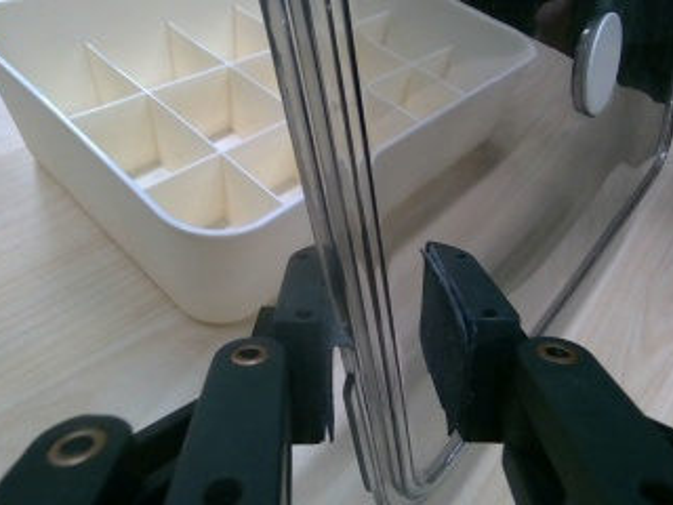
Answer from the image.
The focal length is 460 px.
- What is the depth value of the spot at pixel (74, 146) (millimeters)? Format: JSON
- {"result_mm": 191}
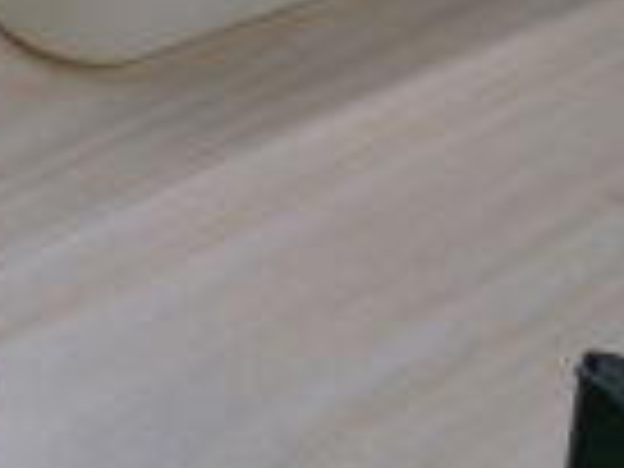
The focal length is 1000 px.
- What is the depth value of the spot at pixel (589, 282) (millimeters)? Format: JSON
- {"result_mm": 246}
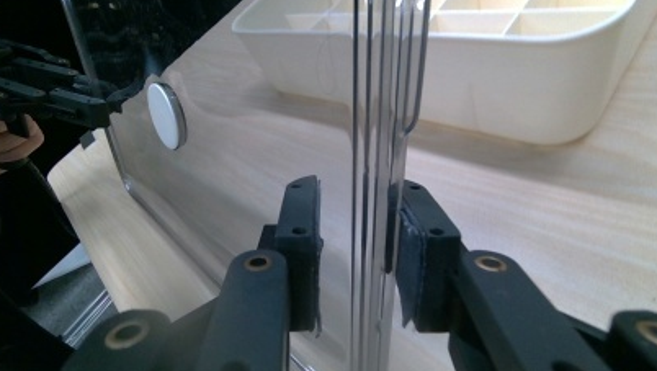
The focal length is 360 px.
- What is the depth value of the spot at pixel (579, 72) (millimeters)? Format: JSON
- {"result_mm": 160}
